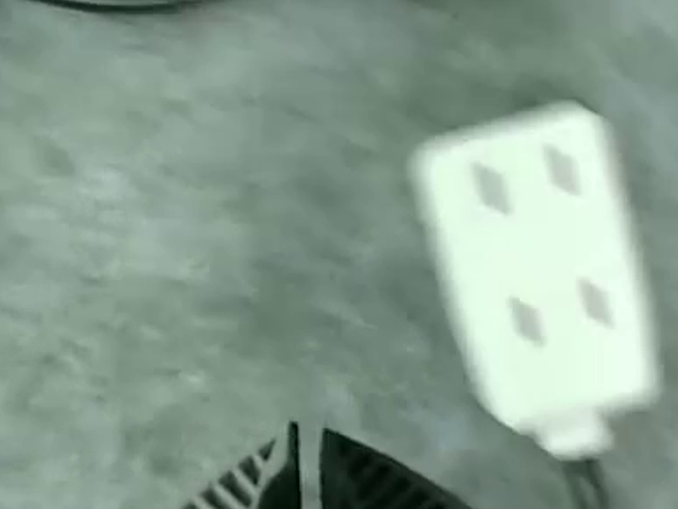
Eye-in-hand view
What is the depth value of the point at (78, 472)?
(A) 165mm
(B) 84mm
(A) 165mm
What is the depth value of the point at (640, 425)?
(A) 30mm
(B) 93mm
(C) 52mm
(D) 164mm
(D) 164mm
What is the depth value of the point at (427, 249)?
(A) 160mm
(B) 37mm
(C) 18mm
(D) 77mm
(A) 160mm
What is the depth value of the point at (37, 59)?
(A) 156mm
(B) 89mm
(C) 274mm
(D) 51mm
(A) 156mm
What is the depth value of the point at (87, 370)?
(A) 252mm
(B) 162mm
(B) 162mm
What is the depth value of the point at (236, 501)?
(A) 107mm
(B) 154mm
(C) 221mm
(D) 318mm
(A) 107mm
